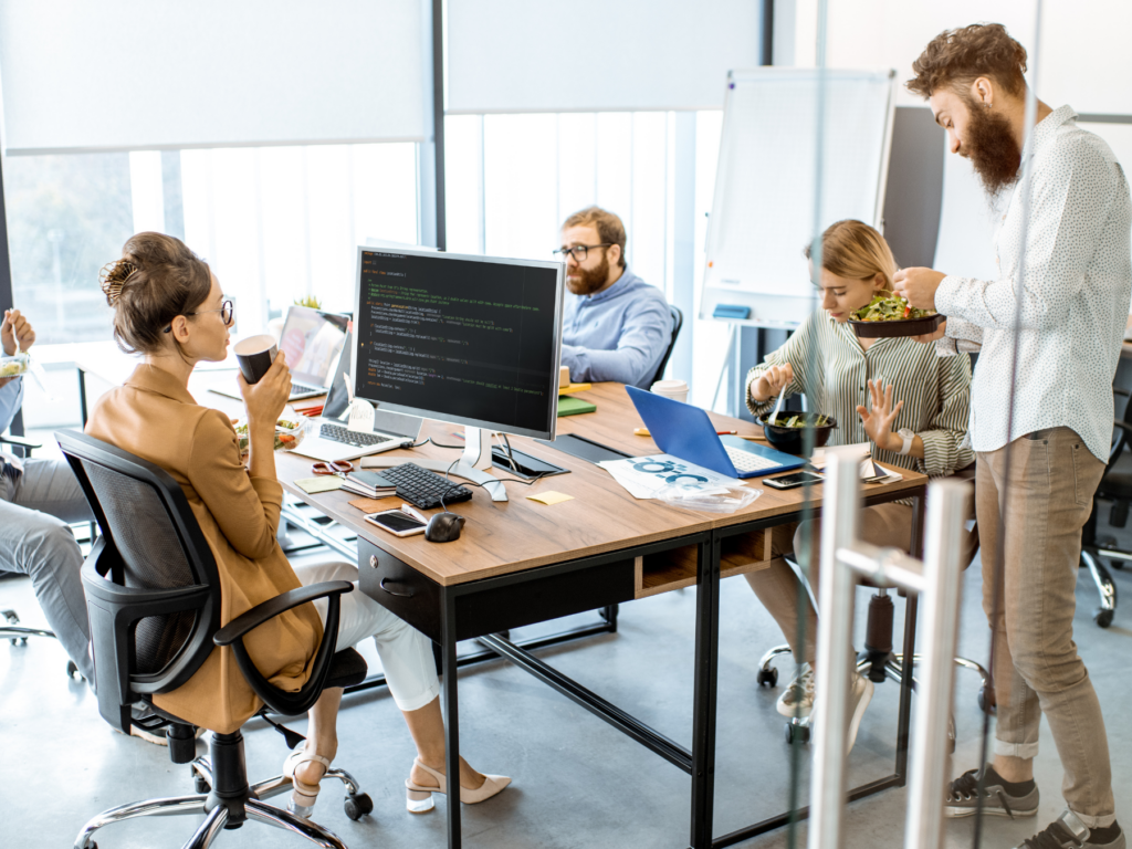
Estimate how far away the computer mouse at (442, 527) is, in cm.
184.1
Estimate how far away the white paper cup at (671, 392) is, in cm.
253.9
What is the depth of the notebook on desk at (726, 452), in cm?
220.3
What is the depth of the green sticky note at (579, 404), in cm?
279.3
